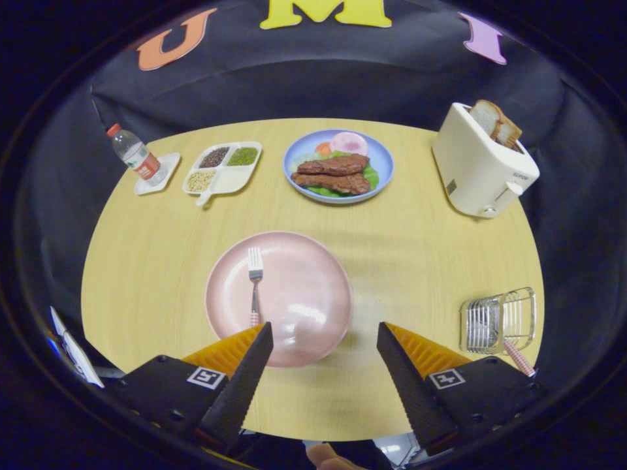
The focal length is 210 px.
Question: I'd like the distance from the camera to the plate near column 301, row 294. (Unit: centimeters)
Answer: around 27.6 centimeters

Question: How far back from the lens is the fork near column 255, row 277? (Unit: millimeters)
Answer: around 287 millimeters

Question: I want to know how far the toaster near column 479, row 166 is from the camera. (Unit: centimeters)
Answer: around 22.3 centimeters

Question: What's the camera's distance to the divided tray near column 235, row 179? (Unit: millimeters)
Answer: around 374 millimeters

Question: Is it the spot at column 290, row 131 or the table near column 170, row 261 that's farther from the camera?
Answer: the spot at column 290, row 131

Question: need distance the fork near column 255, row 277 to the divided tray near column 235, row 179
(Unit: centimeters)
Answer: around 22.0 centimeters

